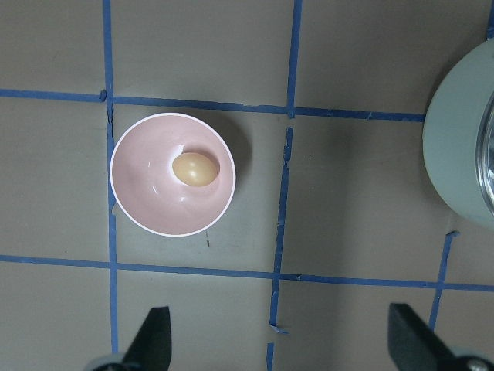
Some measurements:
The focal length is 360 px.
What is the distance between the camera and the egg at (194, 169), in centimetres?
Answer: 45.2
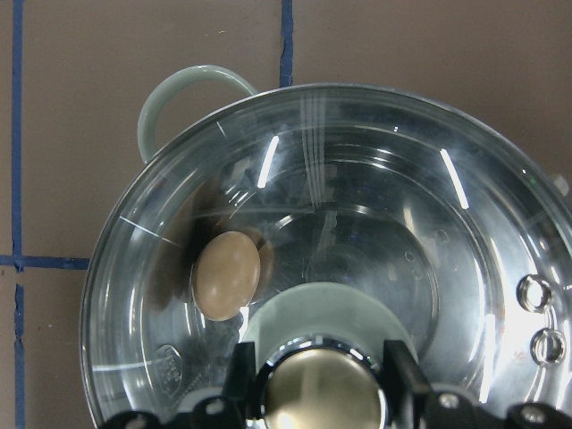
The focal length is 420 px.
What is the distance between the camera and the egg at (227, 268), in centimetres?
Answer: 26.2
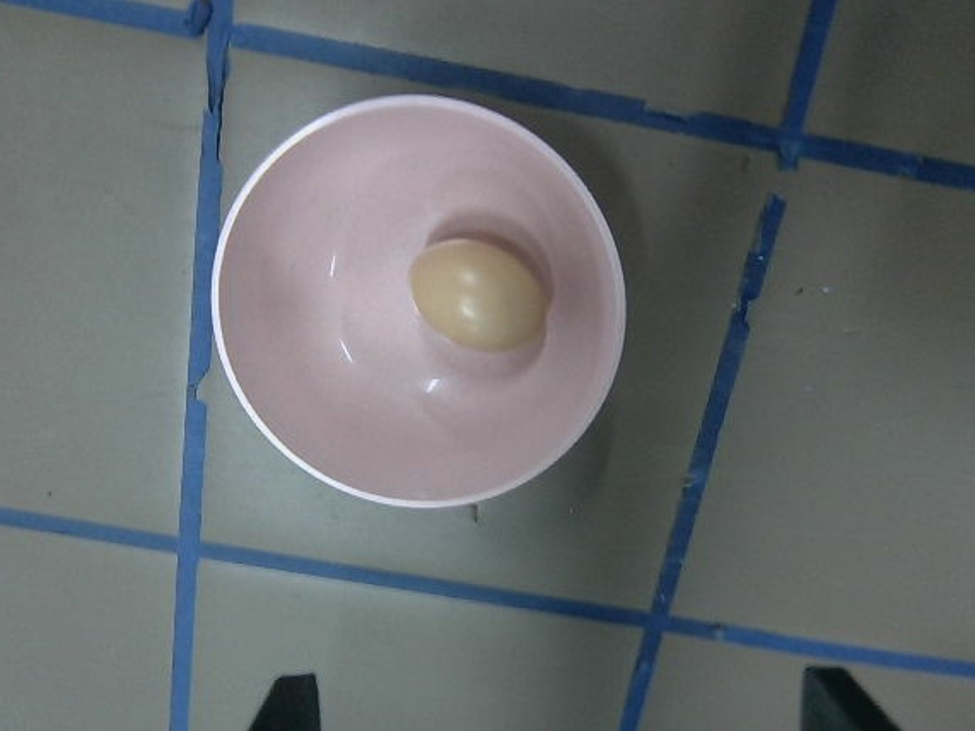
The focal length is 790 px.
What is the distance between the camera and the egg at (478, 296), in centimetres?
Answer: 31.5
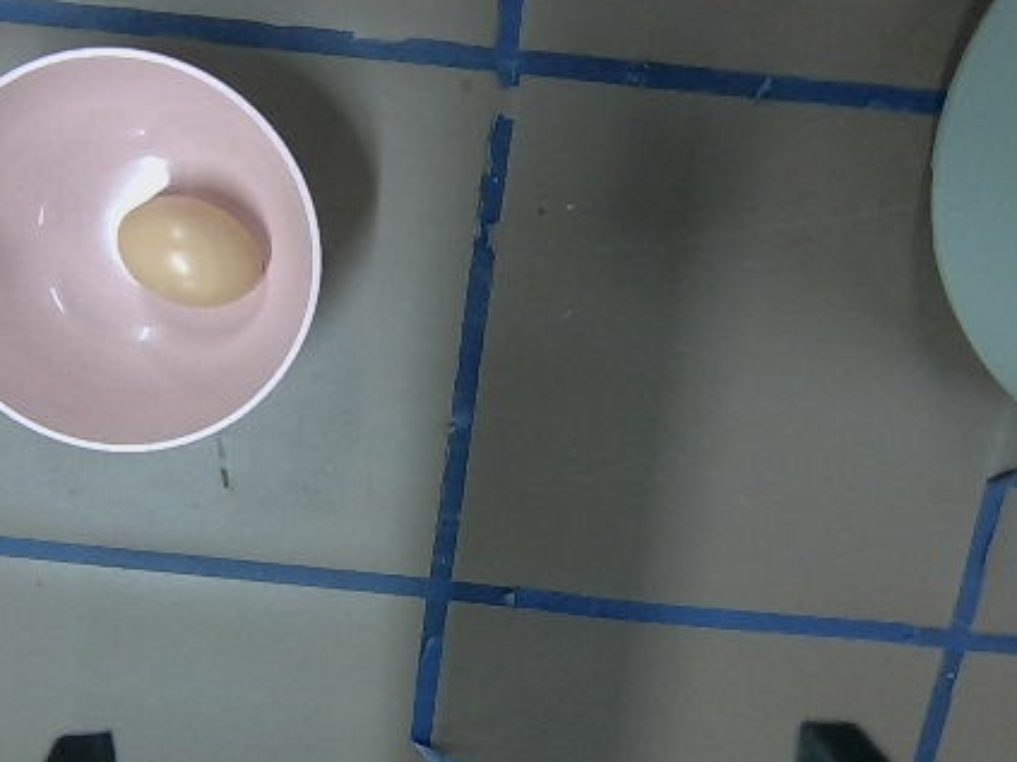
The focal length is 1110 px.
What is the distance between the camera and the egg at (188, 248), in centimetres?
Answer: 43.5
